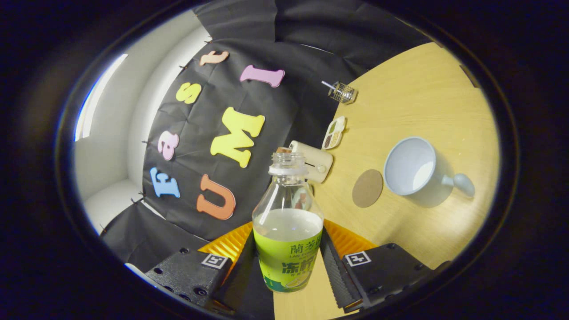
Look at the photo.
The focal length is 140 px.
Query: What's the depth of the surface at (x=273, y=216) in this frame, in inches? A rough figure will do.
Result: 4 in
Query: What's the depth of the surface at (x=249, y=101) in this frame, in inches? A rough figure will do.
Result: 30 in
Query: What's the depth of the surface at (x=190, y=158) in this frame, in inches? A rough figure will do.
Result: 31 in
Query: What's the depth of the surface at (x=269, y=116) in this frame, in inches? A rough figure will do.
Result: 30 in
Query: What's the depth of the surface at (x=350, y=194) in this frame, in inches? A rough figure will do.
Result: 14 in
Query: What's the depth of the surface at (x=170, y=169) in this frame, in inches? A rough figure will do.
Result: 31 in
